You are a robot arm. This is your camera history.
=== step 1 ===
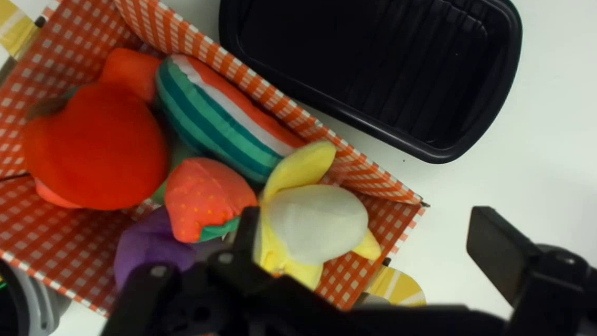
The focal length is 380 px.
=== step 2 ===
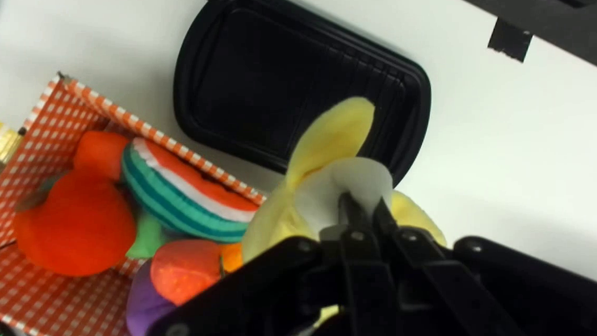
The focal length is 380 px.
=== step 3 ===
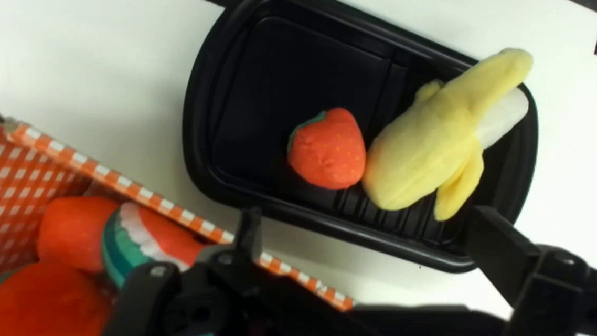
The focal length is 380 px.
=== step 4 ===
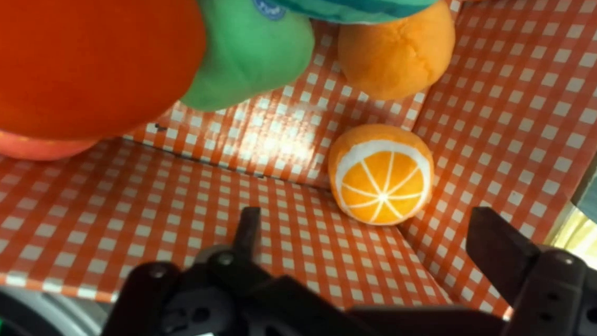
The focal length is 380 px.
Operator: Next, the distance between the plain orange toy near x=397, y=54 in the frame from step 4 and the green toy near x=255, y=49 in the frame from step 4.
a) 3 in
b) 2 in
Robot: a
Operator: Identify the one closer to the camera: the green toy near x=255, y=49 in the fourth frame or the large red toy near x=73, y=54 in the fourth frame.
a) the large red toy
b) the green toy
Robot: a
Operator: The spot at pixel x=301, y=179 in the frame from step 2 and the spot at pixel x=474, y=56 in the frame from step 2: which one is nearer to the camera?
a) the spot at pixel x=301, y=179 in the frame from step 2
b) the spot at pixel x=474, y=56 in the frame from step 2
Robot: a
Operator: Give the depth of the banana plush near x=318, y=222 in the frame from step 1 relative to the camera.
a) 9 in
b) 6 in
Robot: a
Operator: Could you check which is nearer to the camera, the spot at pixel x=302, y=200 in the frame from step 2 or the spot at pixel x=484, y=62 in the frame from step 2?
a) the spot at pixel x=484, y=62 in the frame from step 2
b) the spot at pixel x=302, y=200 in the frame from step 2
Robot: b
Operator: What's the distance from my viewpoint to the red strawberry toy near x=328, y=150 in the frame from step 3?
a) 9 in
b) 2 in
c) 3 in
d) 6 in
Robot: a
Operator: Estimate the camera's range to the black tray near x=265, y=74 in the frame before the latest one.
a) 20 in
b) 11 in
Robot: b
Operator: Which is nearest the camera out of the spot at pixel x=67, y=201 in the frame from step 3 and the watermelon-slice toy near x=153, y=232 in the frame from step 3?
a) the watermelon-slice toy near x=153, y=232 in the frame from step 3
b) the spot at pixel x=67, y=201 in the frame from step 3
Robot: a
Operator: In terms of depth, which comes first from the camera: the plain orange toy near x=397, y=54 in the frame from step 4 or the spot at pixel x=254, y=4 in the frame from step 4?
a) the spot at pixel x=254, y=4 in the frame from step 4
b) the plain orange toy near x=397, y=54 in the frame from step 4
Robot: a
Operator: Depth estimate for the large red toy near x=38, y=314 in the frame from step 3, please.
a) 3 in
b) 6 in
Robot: b
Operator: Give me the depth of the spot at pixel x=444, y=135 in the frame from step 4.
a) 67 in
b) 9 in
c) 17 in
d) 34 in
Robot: b
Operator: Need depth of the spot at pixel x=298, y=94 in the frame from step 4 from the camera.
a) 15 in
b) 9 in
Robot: b
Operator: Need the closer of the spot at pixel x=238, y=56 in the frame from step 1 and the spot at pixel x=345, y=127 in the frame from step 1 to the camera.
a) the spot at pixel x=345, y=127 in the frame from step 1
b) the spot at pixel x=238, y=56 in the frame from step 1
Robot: b
